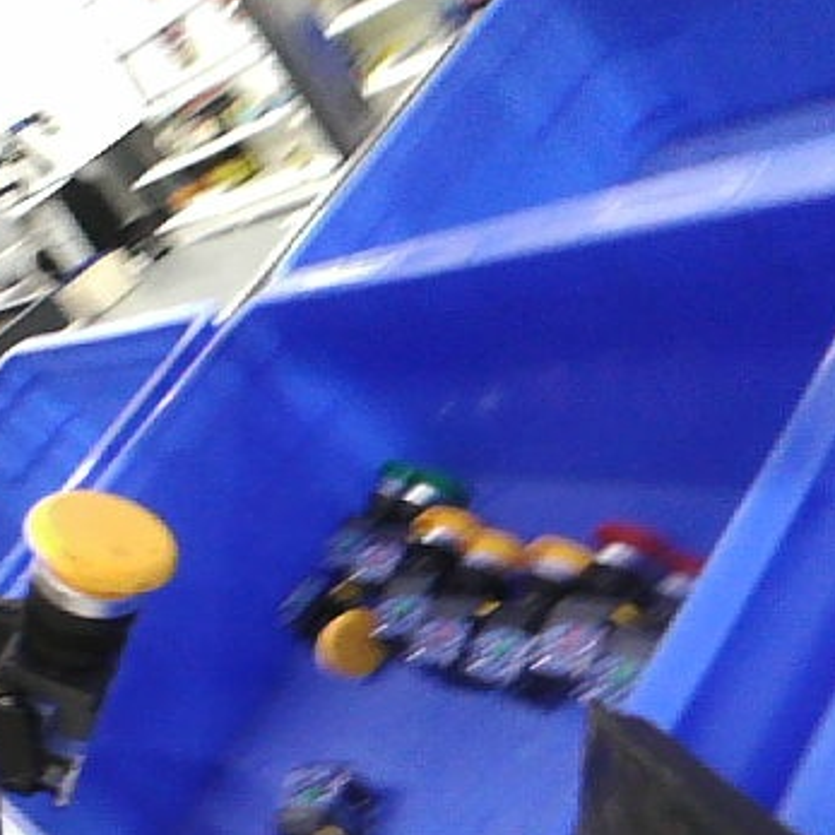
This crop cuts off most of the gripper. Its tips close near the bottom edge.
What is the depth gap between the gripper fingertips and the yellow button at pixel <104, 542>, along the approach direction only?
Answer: 16.6 centimeters along the approach axis.
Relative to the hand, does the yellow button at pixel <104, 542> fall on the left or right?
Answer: Left.
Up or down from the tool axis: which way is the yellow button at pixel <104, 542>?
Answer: Shift down.
